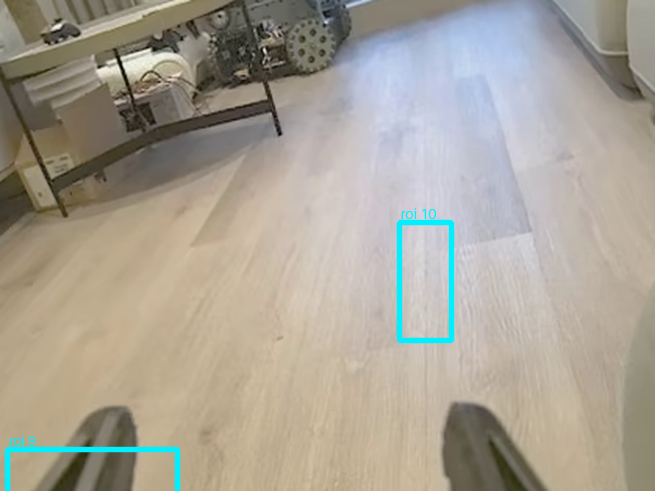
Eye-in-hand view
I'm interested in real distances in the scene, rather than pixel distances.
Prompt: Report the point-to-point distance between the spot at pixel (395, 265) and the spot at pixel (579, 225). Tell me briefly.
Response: Best guess: 0.31 meters.

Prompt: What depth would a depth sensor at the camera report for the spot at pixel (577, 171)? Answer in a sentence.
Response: It's 1.57 meters away.

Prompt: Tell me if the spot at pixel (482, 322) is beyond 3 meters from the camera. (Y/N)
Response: N

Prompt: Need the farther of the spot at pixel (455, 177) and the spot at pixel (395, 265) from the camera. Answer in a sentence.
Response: That's the spot at pixel (455, 177).

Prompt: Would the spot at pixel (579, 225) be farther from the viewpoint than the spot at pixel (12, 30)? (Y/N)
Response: N

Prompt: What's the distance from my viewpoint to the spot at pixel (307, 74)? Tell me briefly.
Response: 3.38 meters.

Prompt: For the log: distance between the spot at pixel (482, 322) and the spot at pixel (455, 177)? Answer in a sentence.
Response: I get 0.64 meters.

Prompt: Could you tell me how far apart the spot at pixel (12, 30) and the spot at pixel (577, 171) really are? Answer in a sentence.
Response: They're about 2.42 meters apart.

